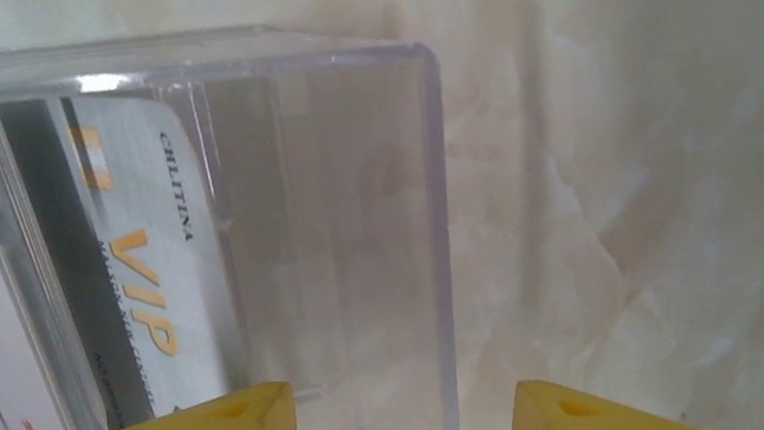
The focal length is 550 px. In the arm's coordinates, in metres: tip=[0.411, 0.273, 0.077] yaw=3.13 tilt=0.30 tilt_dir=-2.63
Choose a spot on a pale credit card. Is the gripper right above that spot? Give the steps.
Pale credit card: pixel (139, 279)
Going straight down, the gripper lands at: (344, 260)
Offset right in the image ~ -0.044 m
Offset up in the image ~ 0.018 m, ignoring height (the point only appears below the landing spot because of the viewpoint)
Image right, in the arm's axes = (cos(yaw), sin(yaw)) = (cos(3.13), sin(3.13)) = (-1.000, 0.012)
Image up, in the arm's axes = (-sin(yaw), cos(yaw)) = (-0.012, -1.000)
Move = offset right * image right + offset up * image up = -0.044 * (-1.000, 0.012) + 0.018 * (-0.012, -1.000) = (0.044, -0.019) m
Goal = tip + move = (0.411, 0.273) + (0.044, -0.019) = (0.455, 0.254) m
Length of the move = sqrt(0.044**2 + (-0.019)**2) = 0.048 m
Lined up (within 0.02 m)? 0.048 >= 0.02, so no
